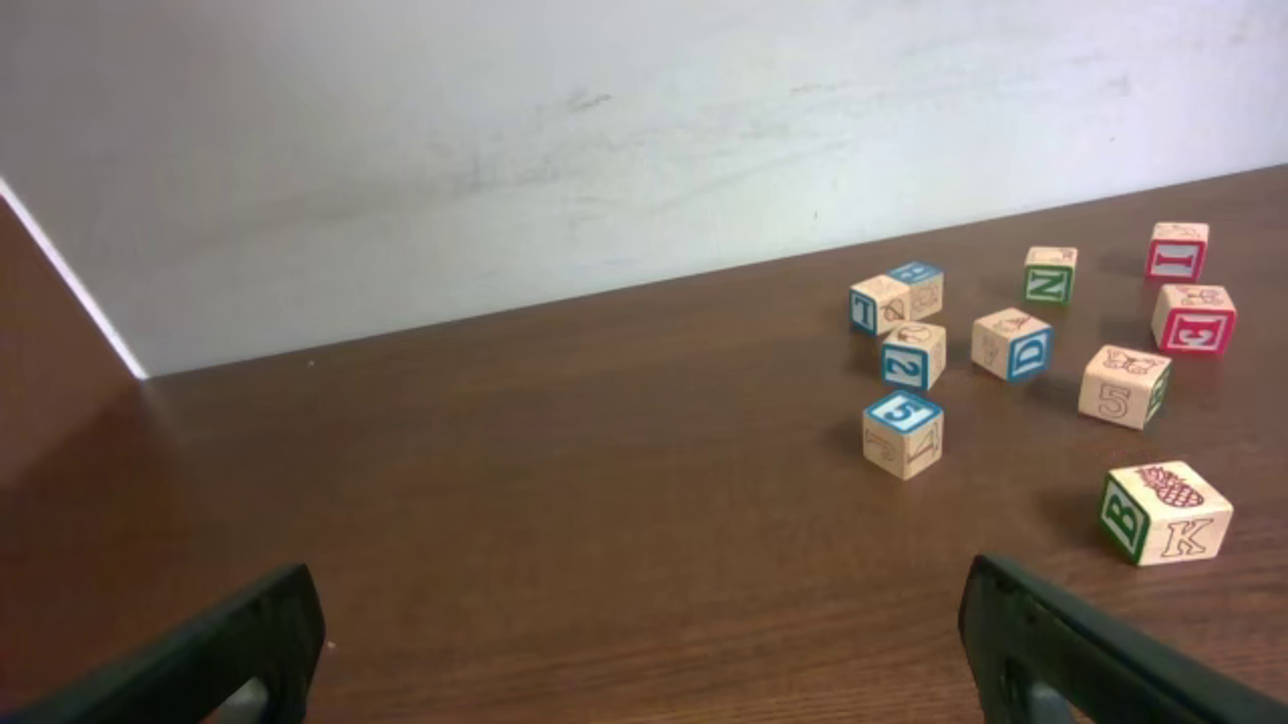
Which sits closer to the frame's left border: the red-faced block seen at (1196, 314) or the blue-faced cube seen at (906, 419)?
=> the blue-faced cube
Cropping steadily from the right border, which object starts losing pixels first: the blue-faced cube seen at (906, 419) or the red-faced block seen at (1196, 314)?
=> the red-faced block
